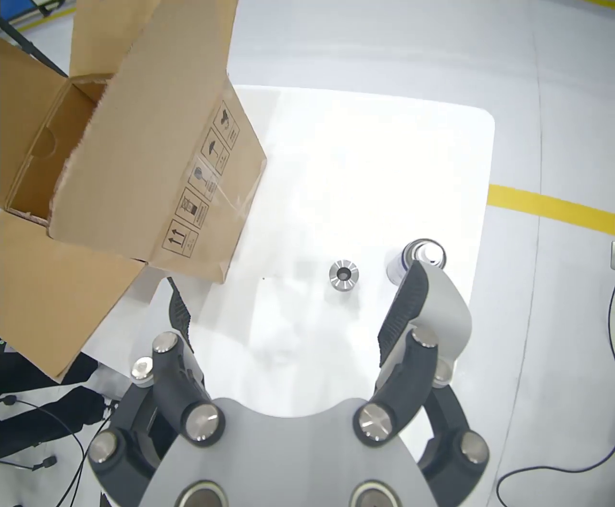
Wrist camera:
Could you check which is nearer to the camera, point (x=461, y=154) or point (x=367, y=40)? Answer: point (x=461, y=154)
Give me the range from the camera to point (x=365, y=454). In cm, please. Number only. Answer: 5.5
Can you tell me whether point (x=529, y=445) or point (x=365, y=290) is closer to the camera? Answer: point (x=365, y=290)
